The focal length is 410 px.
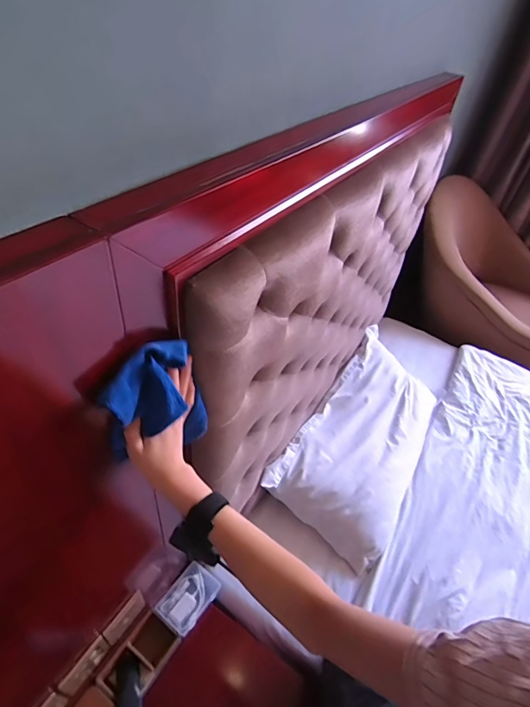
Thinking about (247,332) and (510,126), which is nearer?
(247,332)

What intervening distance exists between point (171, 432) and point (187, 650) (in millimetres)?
1029

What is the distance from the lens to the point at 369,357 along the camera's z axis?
54.54 inches

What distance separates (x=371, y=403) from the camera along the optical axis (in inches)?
50.18

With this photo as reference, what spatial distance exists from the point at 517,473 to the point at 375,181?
1.055 meters

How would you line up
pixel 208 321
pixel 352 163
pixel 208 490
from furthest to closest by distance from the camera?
pixel 352 163 > pixel 208 490 > pixel 208 321

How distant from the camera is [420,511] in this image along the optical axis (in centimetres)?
115.3

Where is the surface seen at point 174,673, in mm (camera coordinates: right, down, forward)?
(-254, 893, 1138)

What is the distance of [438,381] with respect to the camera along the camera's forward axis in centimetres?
153.2

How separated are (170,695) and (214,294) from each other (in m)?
1.204

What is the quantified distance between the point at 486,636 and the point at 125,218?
0.435 meters

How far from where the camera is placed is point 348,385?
132.0 centimetres

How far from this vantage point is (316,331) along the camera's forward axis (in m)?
0.869

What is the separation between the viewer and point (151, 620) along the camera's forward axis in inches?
34.61

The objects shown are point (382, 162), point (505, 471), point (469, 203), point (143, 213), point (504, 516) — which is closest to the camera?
point (143, 213)

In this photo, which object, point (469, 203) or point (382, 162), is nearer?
point (382, 162)

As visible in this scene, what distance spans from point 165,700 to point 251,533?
975mm

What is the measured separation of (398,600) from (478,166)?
214.9 centimetres

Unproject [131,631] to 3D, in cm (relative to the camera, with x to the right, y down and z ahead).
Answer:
(-27.9, 57.8, 85.0)

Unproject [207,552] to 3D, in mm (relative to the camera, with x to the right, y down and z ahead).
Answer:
(-73, 251, 514)

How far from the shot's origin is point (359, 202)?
0.720 metres

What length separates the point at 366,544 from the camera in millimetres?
1065

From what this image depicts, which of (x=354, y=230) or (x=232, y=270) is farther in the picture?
(x=354, y=230)
